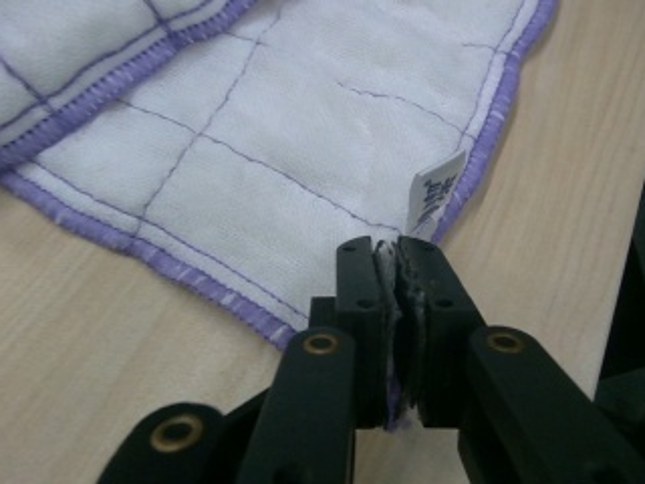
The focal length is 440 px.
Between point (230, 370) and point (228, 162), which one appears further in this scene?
point (228, 162)

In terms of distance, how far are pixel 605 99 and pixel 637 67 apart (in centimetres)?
2.3

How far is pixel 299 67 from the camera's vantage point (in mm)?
155

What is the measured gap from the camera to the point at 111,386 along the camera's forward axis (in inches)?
4.27

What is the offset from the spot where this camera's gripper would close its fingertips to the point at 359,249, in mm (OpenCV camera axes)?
(-9, -5, -15)

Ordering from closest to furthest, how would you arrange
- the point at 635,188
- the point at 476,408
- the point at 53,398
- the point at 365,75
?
the point at 476,408, the point at 53,398, the point at 635,188, the point at 365,75

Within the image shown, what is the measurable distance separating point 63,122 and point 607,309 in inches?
6.81

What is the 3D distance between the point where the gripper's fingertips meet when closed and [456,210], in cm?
3.1

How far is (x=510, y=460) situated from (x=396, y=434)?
4.1 cm

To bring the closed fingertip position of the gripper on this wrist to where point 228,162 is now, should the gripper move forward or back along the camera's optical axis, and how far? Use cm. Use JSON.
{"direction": "forward", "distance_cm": 2.6}

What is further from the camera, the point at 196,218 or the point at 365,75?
the point at 365,75

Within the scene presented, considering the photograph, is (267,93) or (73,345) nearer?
(73,345)

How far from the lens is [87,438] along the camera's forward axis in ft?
0.339

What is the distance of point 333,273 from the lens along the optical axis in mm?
104

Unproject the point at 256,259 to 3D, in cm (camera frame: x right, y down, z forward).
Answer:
(-1.8, 0.5, 12.3)

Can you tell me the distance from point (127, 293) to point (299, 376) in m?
0.076

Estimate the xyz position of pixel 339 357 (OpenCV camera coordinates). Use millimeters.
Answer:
(3, 17, 65)

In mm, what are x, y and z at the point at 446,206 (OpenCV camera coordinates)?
(35, -10, 122)

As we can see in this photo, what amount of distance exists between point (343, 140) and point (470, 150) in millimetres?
41

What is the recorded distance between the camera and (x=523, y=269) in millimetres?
118

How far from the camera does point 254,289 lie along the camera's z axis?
0.119 metres

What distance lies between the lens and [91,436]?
0.104 m

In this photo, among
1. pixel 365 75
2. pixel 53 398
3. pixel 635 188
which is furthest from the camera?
pixel 365 75

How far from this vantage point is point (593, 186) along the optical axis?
0.129 m

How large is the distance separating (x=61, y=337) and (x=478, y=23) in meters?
0.174

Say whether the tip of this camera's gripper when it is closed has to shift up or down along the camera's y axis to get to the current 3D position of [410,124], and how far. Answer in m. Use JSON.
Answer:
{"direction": "up", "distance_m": 0.045}

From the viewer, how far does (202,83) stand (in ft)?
0.504
